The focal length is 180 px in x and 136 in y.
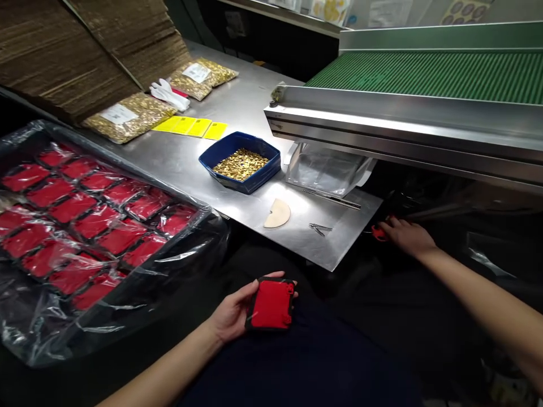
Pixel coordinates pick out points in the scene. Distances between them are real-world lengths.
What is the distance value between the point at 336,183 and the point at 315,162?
10.1 cm

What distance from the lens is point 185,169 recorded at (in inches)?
20.88

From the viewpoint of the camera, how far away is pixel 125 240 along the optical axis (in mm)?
426

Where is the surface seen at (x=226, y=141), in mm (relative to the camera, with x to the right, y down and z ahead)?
(-114, -213, 475)

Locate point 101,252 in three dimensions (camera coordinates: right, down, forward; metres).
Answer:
(-0.372, 0.141, 0.432)

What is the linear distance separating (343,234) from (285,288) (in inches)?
8.15

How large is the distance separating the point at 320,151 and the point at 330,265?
0.41m

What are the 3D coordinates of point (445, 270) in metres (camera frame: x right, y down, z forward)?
(0.331, 0.168, 0.312)

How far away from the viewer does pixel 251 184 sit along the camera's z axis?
0.44 meters

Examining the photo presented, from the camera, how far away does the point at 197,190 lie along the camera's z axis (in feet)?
1.65

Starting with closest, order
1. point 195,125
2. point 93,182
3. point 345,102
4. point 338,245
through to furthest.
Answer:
point 345,102
point 338,245
point 93,182
point 195,125

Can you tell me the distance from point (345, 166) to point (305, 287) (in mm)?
429

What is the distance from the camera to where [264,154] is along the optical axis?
0.50 m

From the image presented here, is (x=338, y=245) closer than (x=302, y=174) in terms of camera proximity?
Yes

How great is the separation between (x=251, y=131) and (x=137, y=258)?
52.9 cm

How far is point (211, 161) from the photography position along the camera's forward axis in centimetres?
48.5

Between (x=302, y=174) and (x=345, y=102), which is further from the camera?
(x=302, y=174)

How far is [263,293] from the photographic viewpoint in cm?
32.7

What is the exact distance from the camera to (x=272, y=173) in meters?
0.49

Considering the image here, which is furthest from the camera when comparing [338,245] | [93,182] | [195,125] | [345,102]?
[195,125]

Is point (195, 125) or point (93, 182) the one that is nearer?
point (93, 182)

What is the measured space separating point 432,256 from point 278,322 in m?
0.36

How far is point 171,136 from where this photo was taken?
1.897 ft
